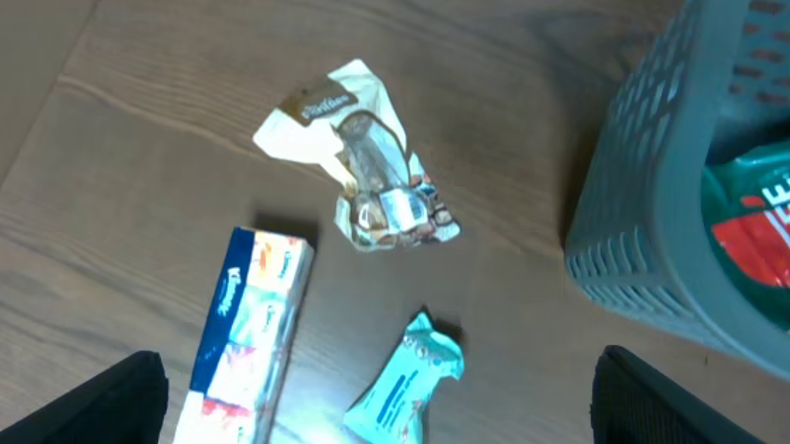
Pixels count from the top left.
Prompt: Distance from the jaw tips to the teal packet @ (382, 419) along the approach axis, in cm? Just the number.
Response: 21.8

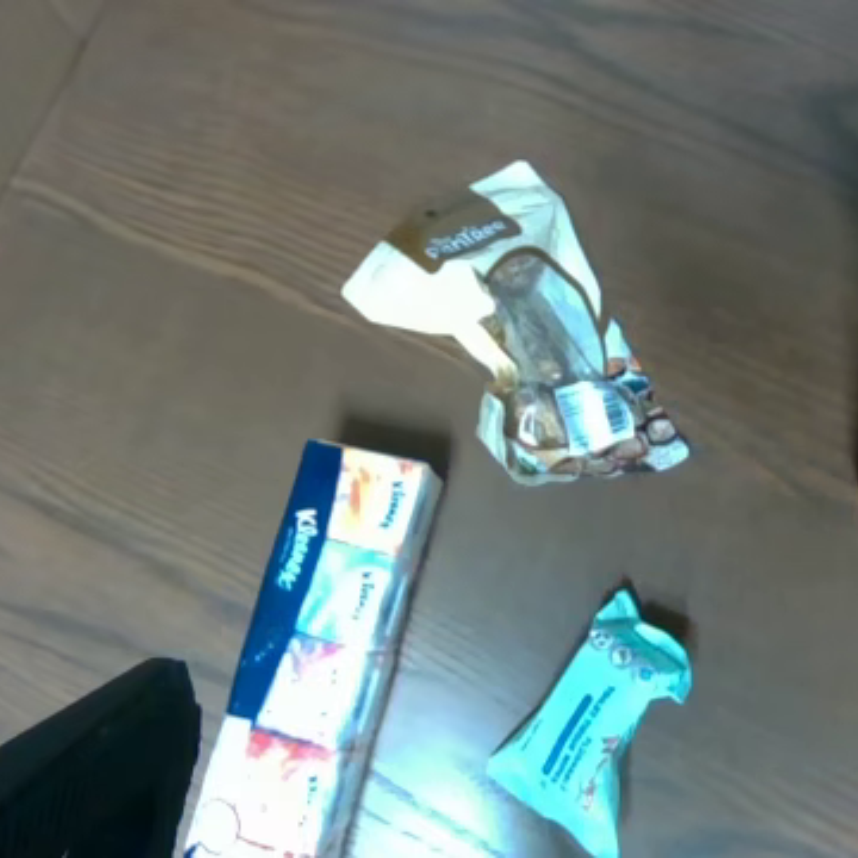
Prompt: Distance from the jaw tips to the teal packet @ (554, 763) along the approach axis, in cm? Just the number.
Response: 22.1

